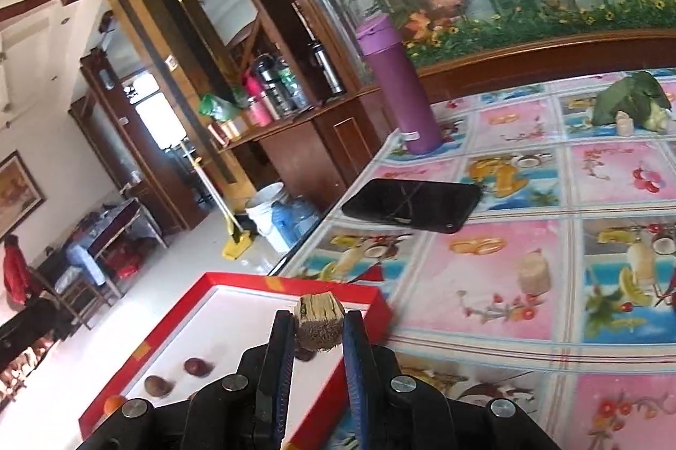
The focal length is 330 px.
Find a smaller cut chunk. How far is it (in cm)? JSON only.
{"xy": [318, 314], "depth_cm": 11.8}
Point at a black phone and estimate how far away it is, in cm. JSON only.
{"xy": [411, 204], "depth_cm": 36.2}
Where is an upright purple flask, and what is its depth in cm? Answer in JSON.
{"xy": [398, 84], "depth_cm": 43.7}
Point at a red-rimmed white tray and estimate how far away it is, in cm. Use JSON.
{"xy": [231, 290], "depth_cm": 39.0}
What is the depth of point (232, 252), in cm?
245.4
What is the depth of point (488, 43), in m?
0.99
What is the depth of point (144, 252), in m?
3.88
